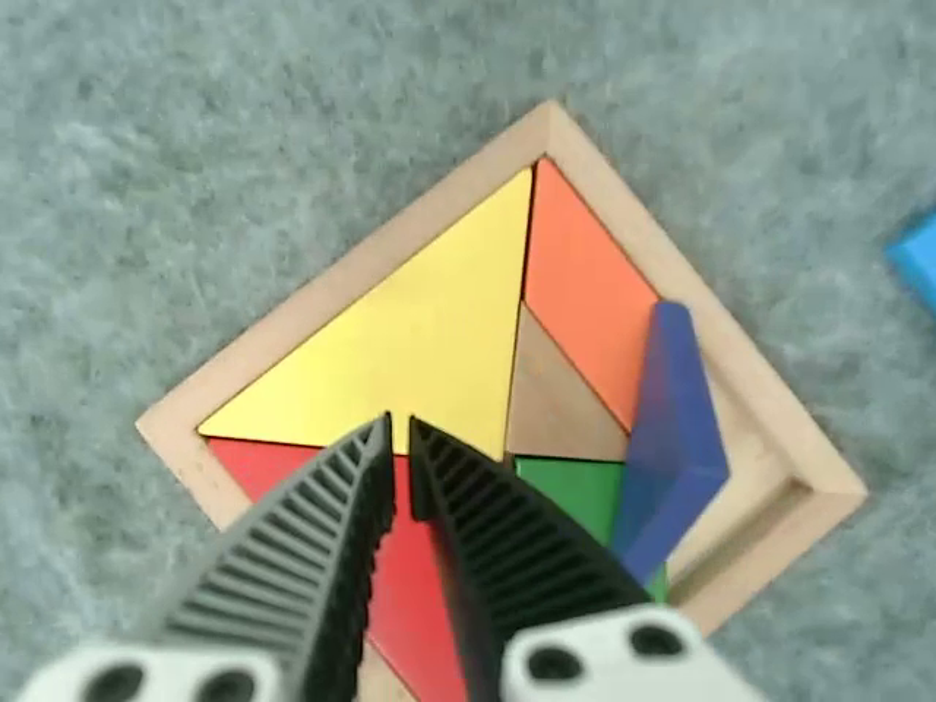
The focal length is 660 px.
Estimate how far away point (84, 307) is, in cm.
14.9
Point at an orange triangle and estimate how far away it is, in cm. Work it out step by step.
Position in the image: (585, 285)
Edge pixels: (543, 328), (629, 260)
Apparent size = sqrt((629 - 543)^2 + (328 - 260)^2) = 110 px
Actual size ≈ 2.4 cm
Depth = focal length * actual size / apparent size = 660 * 2.4 / 110 = 14.4 cm
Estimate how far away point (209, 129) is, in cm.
15.0
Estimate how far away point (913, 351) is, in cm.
15.6
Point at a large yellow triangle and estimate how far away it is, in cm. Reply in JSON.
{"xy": [397, 344], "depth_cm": 14.3}
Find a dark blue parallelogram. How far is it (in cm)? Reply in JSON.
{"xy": [666, 440], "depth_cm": 12.4}
